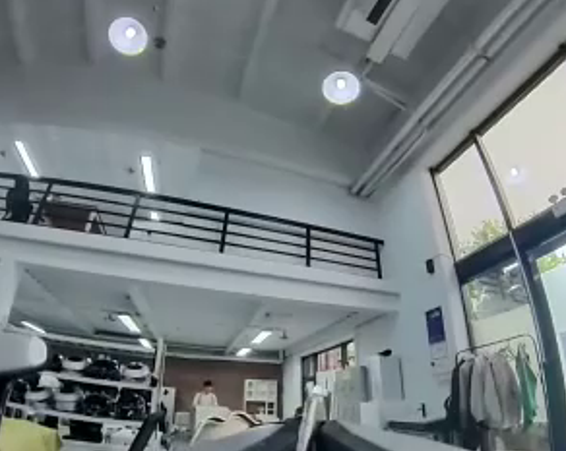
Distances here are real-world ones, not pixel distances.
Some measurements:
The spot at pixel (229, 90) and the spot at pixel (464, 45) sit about 3.74 m from each other.
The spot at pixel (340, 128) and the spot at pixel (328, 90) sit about 1.50 m from each other.
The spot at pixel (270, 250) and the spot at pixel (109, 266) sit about 2.03 m from each other.
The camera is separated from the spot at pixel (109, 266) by 3.13 m.
